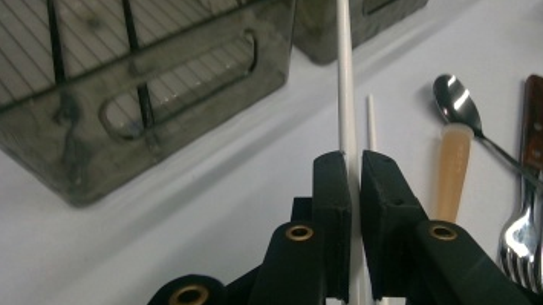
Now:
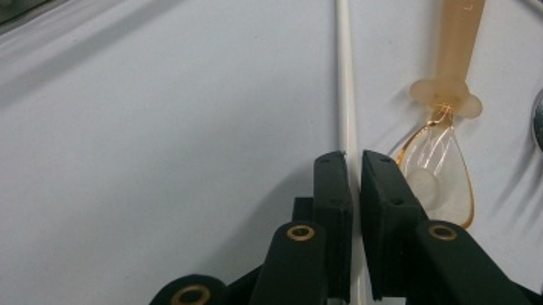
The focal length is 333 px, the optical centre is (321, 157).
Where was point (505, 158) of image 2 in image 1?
hidden
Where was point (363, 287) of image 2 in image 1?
moved
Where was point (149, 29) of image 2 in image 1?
[242, 170]
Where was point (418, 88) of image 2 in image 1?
hidden
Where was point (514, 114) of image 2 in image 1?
[487, 242]
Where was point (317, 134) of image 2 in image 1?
hidden
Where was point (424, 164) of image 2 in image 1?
hidden
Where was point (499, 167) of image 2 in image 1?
hidden
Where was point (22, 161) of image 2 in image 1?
[165, 268]
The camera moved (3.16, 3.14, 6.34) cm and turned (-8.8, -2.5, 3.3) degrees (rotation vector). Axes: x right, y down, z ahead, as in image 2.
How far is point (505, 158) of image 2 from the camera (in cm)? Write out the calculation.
In image 1: hidden, so can't triangulate
Depth by eye ≈ 12.5 cm
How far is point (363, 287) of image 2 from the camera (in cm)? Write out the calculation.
In image 1: it moved, so can't triangulate
Depth by eye ≈ 8.6 cm
